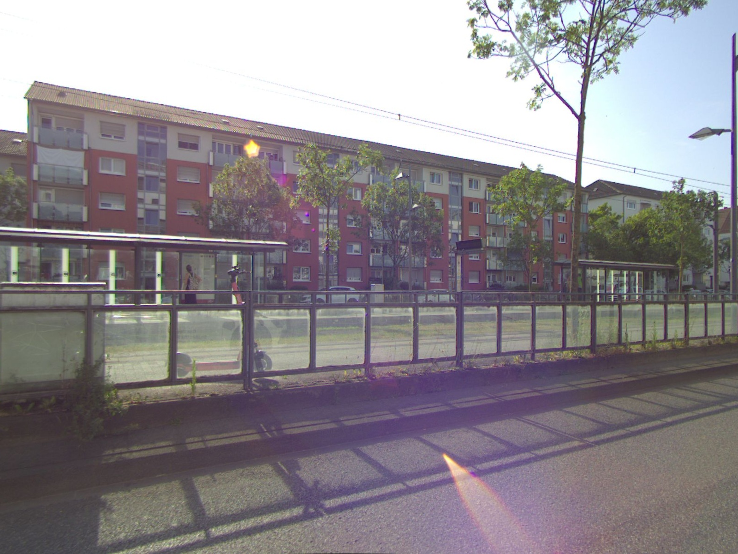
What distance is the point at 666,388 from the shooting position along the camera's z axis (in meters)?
6.48

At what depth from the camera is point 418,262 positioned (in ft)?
165

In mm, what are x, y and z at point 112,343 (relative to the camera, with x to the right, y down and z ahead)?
(-2292, 567, 3947)

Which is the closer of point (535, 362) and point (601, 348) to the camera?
point (535, 362)

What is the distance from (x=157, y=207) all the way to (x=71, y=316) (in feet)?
124

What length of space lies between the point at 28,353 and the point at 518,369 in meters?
5.68

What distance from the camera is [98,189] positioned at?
34061mm

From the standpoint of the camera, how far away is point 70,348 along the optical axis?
155 inches

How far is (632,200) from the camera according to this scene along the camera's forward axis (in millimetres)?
71678

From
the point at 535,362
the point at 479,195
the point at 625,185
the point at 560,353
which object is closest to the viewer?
the point at 535,362

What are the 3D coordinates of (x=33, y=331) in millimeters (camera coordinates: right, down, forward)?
(-2895, 454, 3782)

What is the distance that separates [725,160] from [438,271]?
1626 inches

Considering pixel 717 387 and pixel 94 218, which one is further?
pixel 94 218

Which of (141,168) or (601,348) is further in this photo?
(141,168)

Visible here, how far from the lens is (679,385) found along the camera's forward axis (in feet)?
22.3

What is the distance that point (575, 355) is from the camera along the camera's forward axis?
278 inches

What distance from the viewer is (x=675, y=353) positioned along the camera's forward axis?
337 inches

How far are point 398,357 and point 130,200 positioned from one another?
3588cm

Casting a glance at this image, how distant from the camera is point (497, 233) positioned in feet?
183

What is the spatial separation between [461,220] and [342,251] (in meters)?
16.1

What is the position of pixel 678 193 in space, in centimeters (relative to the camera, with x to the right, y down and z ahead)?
(1998, -518, 3045)

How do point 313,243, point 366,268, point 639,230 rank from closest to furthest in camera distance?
point 313,243 < point 366,268 < point 639,230

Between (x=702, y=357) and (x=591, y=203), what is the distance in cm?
7225
